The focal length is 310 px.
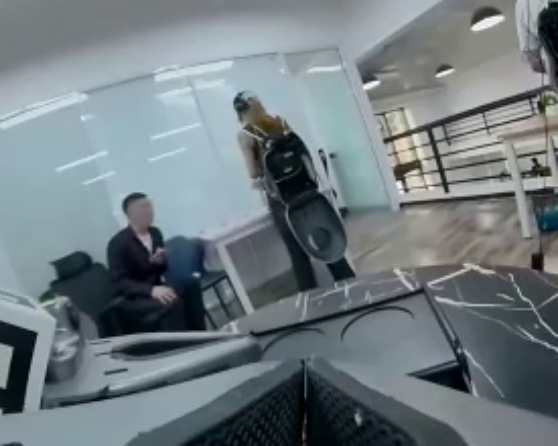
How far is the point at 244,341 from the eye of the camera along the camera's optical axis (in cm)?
18.5

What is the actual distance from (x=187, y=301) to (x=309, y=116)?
250.1cm

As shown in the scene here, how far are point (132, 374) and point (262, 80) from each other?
3.486 metres

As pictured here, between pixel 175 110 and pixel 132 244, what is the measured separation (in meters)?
1.519

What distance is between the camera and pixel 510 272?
40.8 cm

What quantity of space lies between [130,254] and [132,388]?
2053 millimetres

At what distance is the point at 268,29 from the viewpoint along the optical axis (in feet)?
10.544

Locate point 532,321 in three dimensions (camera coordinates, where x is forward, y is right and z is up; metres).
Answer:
(0.291, 0.302, -0.122)

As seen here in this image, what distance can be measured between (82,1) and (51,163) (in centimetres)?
168.3

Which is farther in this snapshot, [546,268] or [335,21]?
[335,21]

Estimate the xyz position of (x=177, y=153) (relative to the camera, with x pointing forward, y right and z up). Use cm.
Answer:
(285.8, -98.2, 66.7)

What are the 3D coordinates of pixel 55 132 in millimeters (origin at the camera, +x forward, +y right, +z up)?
(2426, -2040, 798)

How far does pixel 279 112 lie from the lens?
3.279 metres

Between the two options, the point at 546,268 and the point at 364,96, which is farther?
the point at 364,96

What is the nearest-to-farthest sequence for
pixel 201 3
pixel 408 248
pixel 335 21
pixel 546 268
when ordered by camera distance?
pixel 546 268, pixel 408 248, pixel 201 3, pixel 335 21

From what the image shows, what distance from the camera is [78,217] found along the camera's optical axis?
8.225 feet

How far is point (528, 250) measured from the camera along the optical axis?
159.5 cm

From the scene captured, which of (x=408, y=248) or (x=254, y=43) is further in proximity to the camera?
(x=254, y=43)

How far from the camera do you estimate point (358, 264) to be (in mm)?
2600

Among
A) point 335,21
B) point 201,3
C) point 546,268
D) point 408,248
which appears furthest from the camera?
point 335,21

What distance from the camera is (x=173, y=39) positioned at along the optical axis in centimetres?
281.7

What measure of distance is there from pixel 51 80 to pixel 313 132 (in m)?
2.771

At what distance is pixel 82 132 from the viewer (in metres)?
2.521
